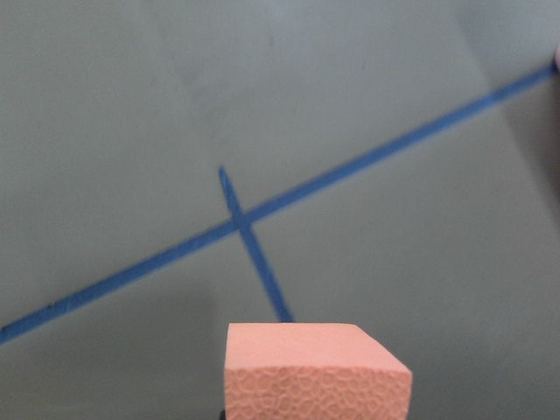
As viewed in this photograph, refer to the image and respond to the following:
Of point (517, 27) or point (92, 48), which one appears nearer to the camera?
point (92, 48)

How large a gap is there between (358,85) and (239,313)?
0.190 m

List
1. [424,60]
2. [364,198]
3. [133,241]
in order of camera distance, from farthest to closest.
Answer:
1. [424,60]
2. [364,198]
3. [133,241]

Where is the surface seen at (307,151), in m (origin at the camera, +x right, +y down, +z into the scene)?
(0.020, -0.044, 0.298)

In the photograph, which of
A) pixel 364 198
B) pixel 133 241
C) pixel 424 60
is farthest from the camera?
pixel 424 60

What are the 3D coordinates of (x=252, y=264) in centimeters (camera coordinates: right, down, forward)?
(-1.9, 3.6, 28.2)

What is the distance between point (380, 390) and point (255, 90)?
0.225 m

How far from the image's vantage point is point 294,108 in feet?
0.992

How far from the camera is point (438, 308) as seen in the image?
0.290 metres

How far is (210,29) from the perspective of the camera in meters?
0.305

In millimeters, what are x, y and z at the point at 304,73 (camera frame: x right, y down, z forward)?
(18, -105, 307)

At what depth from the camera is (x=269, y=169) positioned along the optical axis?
0.294 m

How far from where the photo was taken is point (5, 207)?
10.71 inches

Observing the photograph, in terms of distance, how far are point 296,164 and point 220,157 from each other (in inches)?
2.17

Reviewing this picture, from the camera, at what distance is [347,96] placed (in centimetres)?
30.8

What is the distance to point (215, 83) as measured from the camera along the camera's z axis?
0.982 ft

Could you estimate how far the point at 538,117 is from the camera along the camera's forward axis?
12.62 inches

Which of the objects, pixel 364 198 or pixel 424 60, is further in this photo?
pixel 424 60

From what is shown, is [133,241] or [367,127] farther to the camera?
[367,127]

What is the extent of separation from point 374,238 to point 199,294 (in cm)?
12.9

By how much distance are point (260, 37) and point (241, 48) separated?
0.056ft

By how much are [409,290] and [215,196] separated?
15.3cm

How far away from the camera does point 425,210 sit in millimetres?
300
